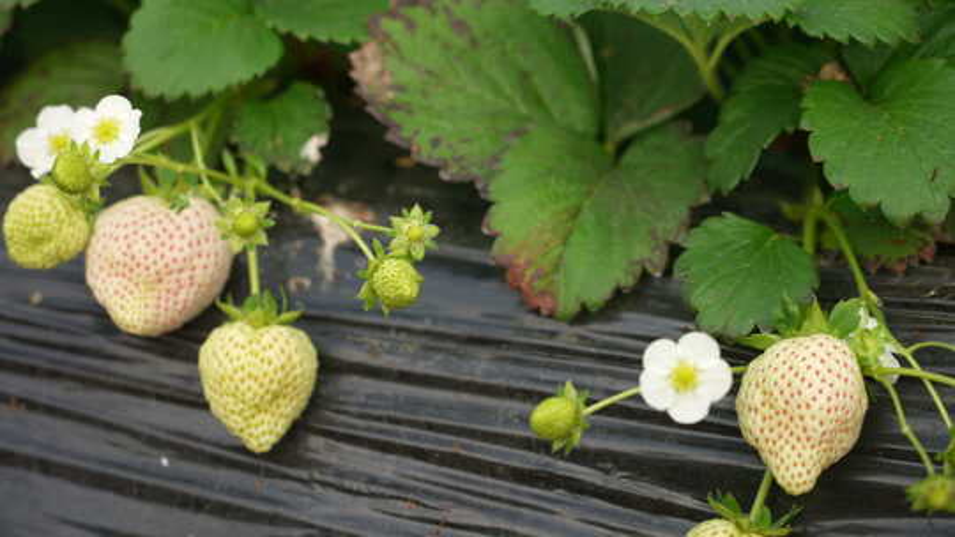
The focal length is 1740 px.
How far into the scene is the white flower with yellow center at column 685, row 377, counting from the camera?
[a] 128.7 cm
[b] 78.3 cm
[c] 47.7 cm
[c]

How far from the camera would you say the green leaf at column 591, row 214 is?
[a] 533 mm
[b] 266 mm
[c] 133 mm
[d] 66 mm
[a]

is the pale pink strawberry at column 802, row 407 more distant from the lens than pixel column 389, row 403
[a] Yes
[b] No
[b]

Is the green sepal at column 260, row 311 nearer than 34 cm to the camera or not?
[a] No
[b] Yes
[a]

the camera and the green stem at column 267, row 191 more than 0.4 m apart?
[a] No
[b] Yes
[b]

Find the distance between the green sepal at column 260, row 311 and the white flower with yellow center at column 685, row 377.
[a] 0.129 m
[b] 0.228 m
[a]

